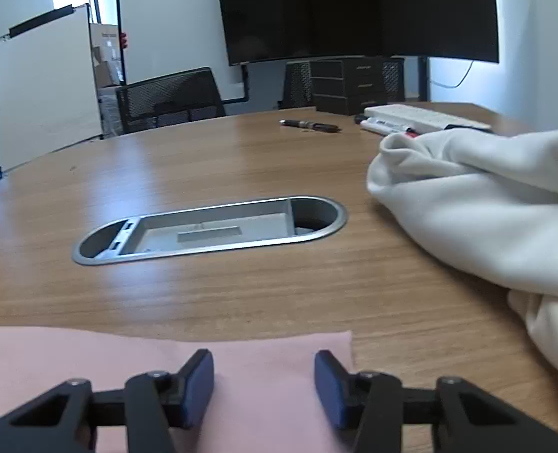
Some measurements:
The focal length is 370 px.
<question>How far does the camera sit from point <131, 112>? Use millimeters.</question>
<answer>1892</answer>
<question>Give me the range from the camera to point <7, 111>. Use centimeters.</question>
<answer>178.6</answer>
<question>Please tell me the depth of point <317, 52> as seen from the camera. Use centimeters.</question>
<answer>178.3</answer>
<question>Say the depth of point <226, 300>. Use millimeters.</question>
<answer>259</answer>
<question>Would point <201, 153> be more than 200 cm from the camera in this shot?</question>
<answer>no</answer>
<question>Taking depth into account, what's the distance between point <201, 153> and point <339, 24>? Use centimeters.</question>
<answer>148.8</answer>
